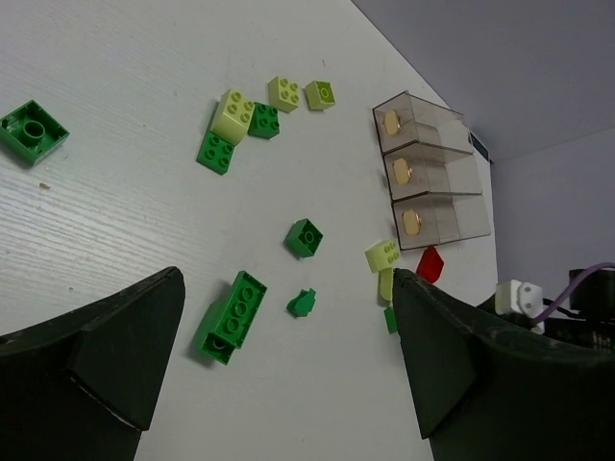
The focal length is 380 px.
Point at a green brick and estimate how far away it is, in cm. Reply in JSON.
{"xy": [265, 124], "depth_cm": 41.6}
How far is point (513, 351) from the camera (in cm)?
6.8
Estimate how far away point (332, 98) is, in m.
0.507
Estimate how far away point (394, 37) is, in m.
0.686
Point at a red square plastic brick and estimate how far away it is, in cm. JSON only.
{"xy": [432, 263], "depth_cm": 61.9}
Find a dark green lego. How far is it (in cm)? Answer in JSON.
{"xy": [304, 237], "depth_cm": 42.6}
